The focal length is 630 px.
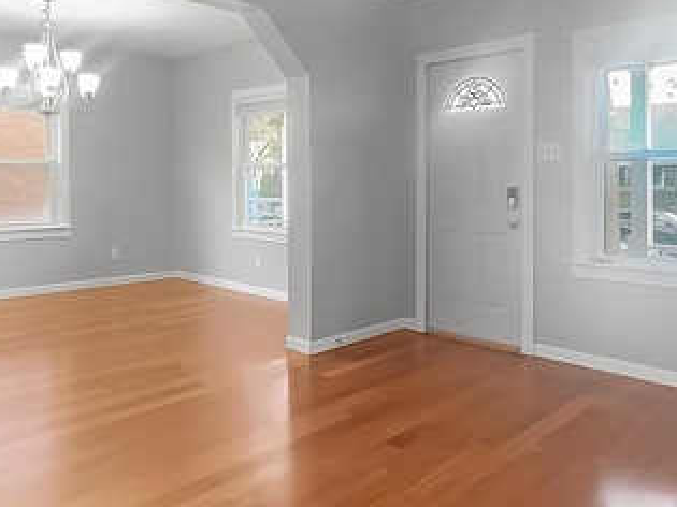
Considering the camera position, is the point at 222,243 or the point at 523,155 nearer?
the point at 523,155

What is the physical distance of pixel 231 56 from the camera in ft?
22.7

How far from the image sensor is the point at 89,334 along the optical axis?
5012 millimetres

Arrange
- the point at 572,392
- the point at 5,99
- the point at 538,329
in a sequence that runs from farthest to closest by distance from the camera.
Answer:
the point at 5,99
the point at 538,329
the point at 572,392

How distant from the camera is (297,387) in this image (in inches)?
144

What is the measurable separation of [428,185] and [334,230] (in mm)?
895

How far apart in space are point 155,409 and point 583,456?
83.4 inches

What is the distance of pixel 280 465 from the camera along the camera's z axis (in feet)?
8.65

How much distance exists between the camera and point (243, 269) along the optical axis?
693 cm

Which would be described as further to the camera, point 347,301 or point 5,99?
point 5,99

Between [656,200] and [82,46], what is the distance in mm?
5718

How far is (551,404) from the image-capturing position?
3.24 meters

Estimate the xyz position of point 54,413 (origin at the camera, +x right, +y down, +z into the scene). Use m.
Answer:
(-1.42, 0.82, 3.32)

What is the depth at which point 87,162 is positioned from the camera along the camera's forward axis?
7065 mm

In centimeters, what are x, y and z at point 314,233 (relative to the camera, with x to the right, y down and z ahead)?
(-14, -14, 437)

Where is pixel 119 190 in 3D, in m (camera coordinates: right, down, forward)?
(-2.42, -0.70, 7.32)

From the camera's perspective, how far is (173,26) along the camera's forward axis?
6.05 meters

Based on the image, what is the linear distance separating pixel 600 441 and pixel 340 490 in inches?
48.8

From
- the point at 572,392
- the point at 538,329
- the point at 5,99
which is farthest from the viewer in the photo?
the point at 5,99

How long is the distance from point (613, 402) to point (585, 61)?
2.06 m

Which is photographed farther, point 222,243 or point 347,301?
point 222,243

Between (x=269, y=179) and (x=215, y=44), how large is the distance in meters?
1.52

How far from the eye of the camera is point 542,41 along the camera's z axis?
158 inches
